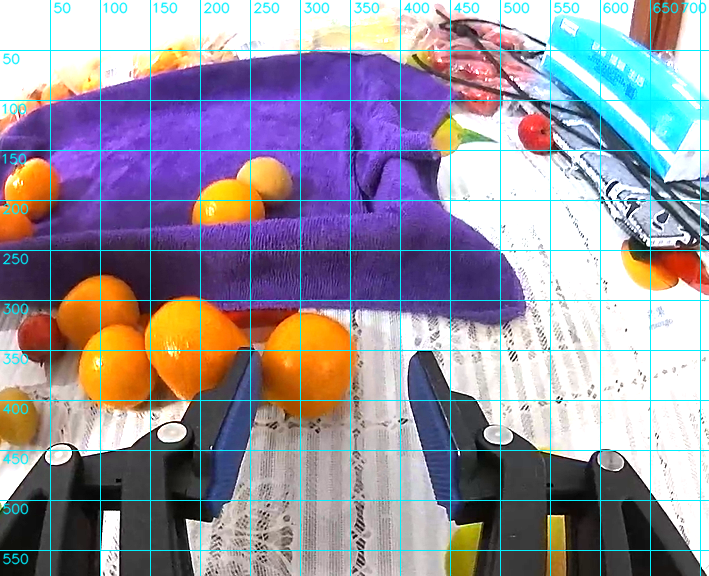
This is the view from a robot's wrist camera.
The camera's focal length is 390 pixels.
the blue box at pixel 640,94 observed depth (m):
0.189
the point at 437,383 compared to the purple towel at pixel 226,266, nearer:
point at 437,383
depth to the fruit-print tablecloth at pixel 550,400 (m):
0.134
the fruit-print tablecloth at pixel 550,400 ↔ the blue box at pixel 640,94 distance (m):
0.216
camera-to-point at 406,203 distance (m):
0.143
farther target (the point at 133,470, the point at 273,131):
point at 273,131
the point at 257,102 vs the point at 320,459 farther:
point at 257,102
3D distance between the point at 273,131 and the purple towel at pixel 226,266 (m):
0.141
